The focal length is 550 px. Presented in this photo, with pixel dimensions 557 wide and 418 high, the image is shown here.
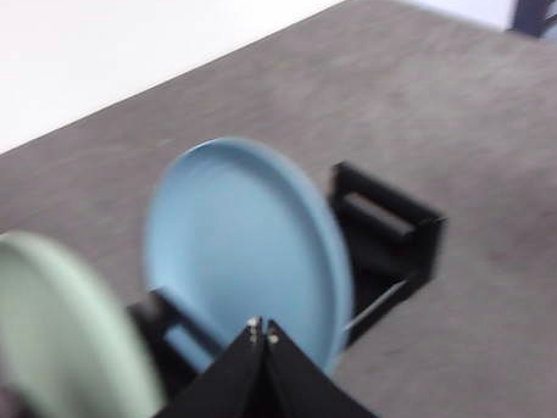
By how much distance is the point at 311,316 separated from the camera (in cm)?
37.3

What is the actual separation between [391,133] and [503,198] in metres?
0.159

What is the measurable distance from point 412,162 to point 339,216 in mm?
154

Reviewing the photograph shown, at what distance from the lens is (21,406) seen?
1.232 feet

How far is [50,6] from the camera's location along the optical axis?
66.0 cm

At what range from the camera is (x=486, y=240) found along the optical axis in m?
0.547

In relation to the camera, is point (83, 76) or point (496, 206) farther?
point (83, 76)

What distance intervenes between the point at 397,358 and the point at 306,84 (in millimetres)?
446

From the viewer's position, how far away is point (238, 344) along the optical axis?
4.53 inches

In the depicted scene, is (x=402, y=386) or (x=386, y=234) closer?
(x=402, y=386)

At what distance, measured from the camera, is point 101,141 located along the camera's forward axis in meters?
0.691

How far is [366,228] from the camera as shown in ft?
1.702

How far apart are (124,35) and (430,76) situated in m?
0.421

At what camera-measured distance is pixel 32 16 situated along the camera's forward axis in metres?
0.651

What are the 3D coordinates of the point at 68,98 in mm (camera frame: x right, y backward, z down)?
(-278, -734, -147)

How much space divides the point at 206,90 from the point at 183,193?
376 millimetres

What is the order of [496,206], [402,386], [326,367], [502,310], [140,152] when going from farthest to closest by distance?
[140,152], [496,206], [502,310], [402,386], [326,367]

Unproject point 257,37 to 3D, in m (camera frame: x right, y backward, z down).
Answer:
(-0.033, -0.896, -0.275)

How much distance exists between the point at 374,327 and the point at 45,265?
290 mm

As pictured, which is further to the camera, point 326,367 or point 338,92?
point 338,92

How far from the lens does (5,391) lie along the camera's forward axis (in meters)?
0.461

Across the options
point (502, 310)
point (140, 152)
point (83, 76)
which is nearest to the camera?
point (502, 310)

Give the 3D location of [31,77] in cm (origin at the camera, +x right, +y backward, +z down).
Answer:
(-30.7, -68.8, -16.3)
